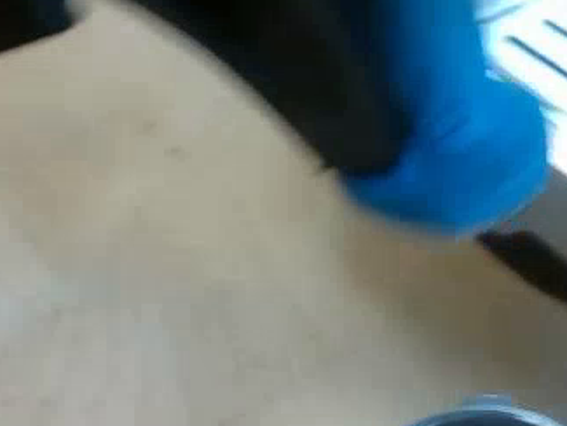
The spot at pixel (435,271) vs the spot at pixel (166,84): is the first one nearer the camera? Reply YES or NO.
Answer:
YES
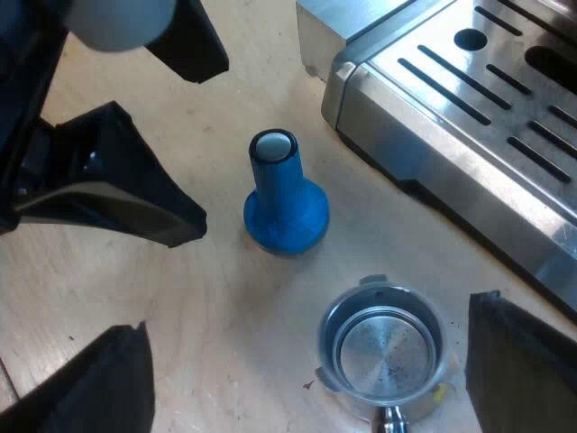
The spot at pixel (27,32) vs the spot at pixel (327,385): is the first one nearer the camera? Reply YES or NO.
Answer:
YES
